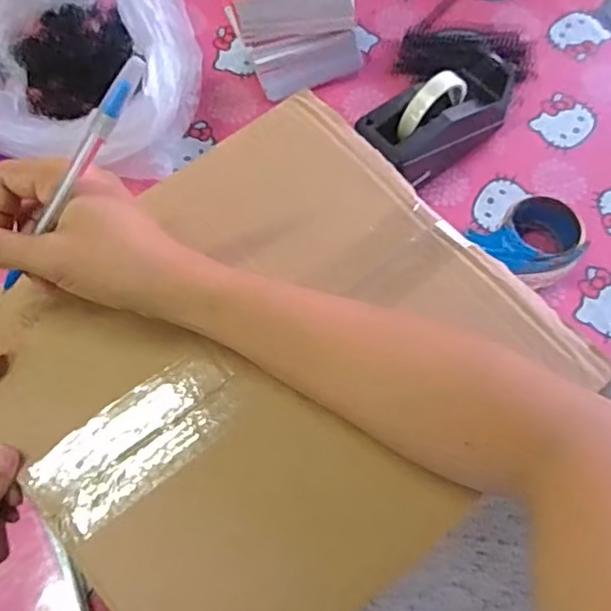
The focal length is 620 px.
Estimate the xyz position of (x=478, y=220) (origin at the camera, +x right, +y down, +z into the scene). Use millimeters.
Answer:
(213, -102, 782)

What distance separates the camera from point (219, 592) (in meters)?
0.305

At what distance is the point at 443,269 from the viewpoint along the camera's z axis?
38.3 cm

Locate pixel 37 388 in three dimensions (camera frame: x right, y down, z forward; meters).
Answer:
(-0.155, 0.048, 0.352)

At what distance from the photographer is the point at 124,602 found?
29.3cm

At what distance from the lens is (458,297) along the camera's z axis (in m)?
0.377

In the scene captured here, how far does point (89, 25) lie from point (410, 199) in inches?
27.92

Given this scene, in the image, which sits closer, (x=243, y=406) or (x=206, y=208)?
(x=243, y=406)

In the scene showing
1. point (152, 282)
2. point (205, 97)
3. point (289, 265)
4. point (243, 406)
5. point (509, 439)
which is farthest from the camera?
point (205, 97)

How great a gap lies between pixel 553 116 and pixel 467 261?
573mm

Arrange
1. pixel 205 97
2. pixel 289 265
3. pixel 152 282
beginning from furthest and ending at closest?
pixel 205 97, pixel 289 265, pixel 152 282

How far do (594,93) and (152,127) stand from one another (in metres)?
0.594

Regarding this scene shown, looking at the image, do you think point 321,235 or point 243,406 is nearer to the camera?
point 243,406

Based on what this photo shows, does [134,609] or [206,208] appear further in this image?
[206,208]

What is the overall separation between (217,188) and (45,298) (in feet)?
0.412

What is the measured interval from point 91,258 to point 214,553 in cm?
16.2

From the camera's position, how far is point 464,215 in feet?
2.572

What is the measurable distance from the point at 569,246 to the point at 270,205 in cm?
44.5

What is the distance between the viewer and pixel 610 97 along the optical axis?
881 millimetres

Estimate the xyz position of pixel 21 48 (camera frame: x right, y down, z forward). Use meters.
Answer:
(-0.385, -0.345, 0.872)

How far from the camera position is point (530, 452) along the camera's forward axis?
0.901 ft

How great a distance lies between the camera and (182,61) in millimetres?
744

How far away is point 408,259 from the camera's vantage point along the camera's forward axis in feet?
1.270
